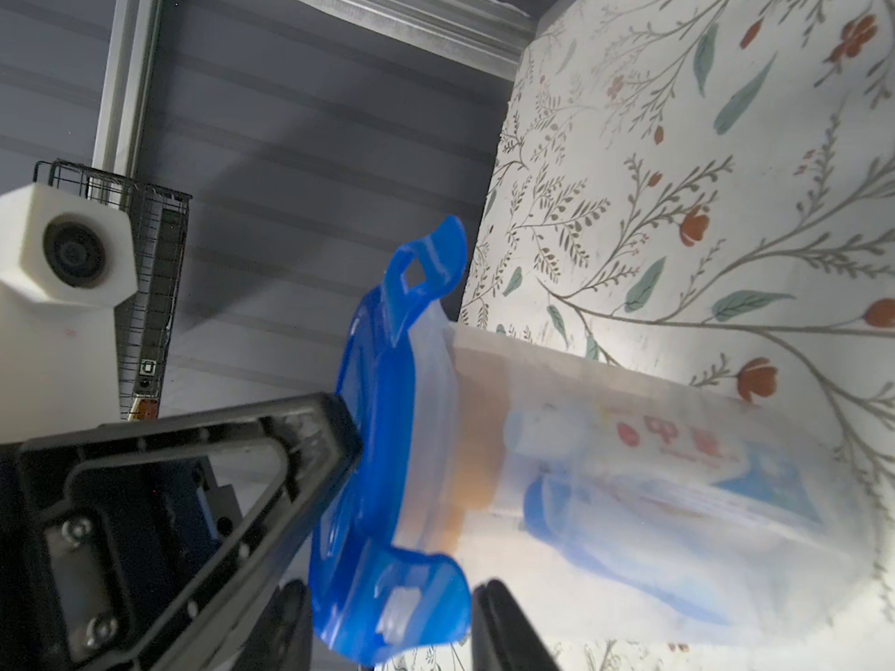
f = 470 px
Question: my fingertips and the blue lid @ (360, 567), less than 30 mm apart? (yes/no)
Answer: Yes.

